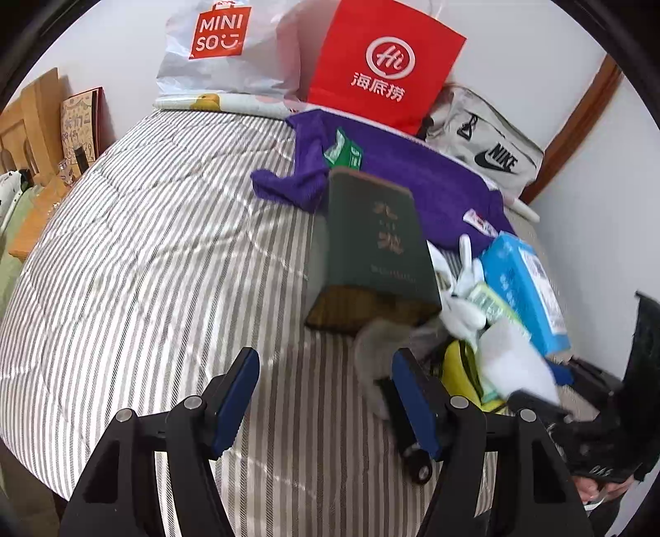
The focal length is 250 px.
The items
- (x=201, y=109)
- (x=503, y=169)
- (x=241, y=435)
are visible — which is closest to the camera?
(x=241, y=435)

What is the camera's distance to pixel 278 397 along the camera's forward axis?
14.9cm

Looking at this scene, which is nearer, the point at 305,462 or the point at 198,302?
the point at 305,462

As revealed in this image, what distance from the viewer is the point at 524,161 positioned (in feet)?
1.322

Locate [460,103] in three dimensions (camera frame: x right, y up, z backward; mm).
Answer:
(271, 368, -356)

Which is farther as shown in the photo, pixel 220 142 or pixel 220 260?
pixel 220 142

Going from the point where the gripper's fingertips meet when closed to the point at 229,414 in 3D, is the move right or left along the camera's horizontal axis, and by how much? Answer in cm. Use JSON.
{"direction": "left", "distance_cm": 3.2}

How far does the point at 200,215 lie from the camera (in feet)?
0.666

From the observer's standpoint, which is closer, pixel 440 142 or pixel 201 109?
pixel 201 109

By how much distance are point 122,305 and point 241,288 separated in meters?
0.096

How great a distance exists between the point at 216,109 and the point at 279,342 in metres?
0.371

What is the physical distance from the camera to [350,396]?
16.3 cm

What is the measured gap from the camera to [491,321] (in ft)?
0.604

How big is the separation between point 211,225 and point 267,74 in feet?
0.943

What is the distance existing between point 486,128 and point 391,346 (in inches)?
19.85

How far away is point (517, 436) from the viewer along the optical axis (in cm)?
5.1

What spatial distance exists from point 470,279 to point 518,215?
441mm

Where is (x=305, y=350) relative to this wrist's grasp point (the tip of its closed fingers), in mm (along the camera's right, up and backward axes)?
(-13, -9, -40)

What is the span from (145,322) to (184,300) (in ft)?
0.112

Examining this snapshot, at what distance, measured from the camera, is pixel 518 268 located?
225 mm

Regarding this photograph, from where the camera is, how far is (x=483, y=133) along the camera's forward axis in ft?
1.228

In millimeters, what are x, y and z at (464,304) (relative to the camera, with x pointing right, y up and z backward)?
(118, -16, -191)

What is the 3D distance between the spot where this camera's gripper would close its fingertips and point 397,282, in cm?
5.6

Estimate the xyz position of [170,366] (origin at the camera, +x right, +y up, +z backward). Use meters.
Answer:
(-0.101, -0.052, -0.136)

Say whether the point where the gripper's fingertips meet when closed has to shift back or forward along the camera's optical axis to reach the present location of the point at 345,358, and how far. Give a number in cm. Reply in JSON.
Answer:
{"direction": "forward", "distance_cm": 4.5}

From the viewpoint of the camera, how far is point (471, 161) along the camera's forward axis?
41.8 cm

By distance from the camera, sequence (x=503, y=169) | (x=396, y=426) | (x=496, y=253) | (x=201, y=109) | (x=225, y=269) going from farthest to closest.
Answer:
(x=503, y=169) → (x=201, y=109) → (x=496, y=253) → (x=225, y=269) → (x=396, y=426)
